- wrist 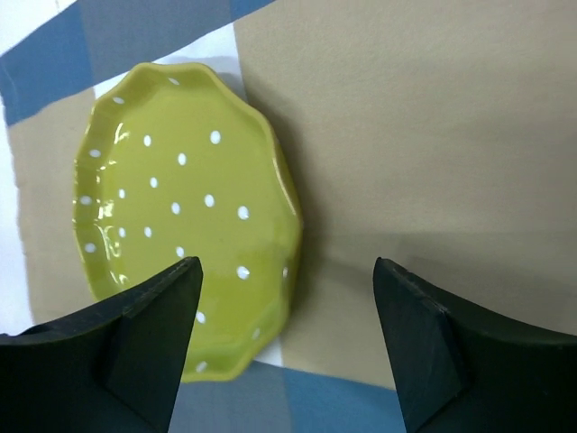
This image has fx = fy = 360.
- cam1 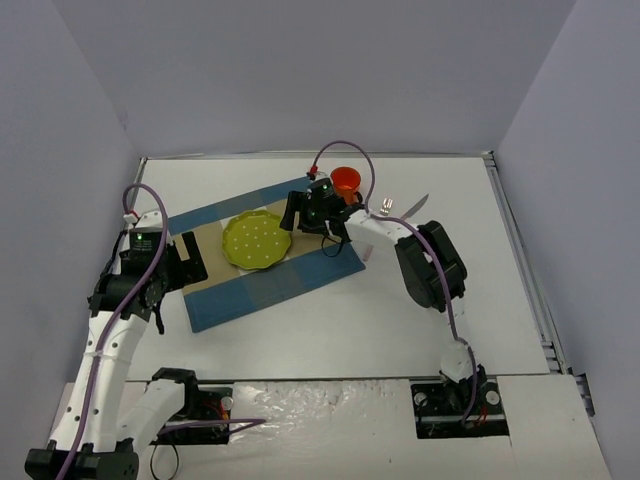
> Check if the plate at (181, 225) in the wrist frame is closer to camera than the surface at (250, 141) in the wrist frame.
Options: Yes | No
No
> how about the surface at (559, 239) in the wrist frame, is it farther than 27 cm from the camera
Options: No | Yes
No
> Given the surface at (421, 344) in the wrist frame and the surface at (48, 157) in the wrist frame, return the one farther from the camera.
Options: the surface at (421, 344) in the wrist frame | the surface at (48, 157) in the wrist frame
the surface at (48, 157) in the wrist frame
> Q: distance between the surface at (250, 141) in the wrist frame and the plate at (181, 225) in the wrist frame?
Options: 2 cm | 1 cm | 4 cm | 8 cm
8 cm
